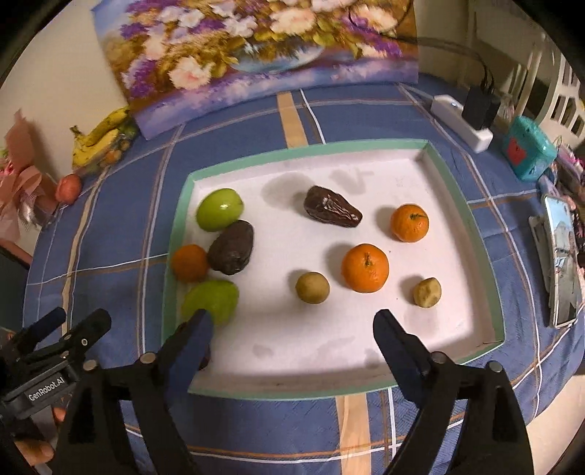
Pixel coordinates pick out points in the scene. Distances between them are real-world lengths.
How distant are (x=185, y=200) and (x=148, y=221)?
8.4 cm

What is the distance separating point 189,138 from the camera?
12.64 inches

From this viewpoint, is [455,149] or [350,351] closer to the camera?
[350,351]

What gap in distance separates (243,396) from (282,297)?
9.0 centimetres

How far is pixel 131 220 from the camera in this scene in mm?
267

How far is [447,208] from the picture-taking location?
19.5 centimetres

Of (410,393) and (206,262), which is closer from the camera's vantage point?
(410,393)

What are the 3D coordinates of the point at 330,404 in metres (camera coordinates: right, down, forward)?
(0.032, 0.123, 0.148)

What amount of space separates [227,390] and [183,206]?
0.626 feet

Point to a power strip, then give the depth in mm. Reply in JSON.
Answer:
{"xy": [461, 122], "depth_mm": 227}

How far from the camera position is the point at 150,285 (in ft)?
0.717

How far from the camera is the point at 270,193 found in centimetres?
23.8

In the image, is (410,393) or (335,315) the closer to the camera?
(410,393)

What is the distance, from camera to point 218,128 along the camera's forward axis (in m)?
0.315

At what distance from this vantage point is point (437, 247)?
18.4 cm

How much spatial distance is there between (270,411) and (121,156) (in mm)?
541

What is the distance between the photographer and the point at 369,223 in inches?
8.07

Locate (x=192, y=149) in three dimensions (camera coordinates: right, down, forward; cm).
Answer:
(-15.6, -15.9, 30.2)
